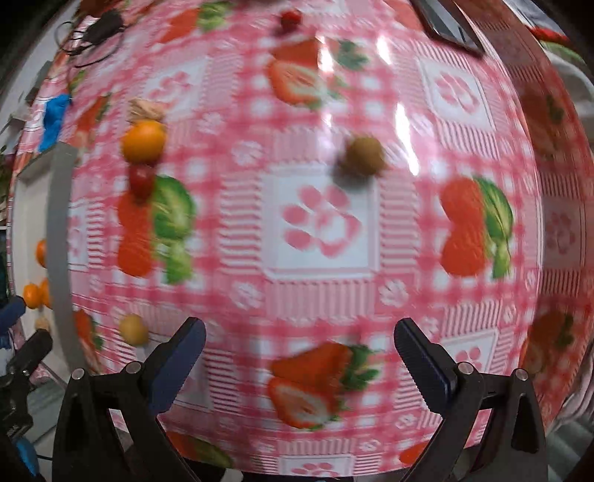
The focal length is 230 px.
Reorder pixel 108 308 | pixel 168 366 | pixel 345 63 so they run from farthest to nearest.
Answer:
pixel 108 308 > pixel 345 63 > pixel 168 366

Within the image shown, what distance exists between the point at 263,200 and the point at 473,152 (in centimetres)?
16.8

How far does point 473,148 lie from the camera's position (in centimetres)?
12.9

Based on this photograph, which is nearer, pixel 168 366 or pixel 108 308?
pixel 168 366

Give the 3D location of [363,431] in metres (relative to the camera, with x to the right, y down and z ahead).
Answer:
(0.055, 0.153, 0.147)

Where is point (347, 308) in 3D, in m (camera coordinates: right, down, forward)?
(0.031, 0.035, 0.141)

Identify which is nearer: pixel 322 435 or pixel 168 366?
pixel 168 366

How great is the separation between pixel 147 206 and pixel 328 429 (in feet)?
0.75

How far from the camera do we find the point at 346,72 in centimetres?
13.0

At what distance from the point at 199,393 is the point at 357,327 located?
5.49 inches

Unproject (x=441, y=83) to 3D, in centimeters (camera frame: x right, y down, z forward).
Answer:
(12.1, -14.5, 12.6)

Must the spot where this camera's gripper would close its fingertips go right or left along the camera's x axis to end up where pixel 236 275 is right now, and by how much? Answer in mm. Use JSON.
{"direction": "left", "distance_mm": 42}

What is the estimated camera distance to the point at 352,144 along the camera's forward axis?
0.378 ft

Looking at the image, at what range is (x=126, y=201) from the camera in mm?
144

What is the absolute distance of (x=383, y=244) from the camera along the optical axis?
5.44 inches

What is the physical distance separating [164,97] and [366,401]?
0.30m

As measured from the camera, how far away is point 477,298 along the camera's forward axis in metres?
0.14

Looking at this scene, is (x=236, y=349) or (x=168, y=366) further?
(x=236, y=349)

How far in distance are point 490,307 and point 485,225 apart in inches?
2.71

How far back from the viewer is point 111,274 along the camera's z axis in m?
0.15

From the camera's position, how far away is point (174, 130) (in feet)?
0.46

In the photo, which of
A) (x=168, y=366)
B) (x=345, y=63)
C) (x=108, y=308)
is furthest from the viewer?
(x=108, y=308)

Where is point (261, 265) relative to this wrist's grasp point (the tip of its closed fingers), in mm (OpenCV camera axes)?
(-25, -29, 12)

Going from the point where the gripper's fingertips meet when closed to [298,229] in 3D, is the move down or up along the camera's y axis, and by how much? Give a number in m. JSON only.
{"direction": "up", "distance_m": 0.051}

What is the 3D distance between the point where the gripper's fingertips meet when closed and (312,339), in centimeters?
2.5

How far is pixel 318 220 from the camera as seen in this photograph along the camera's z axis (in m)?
0.14

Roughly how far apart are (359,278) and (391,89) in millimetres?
144
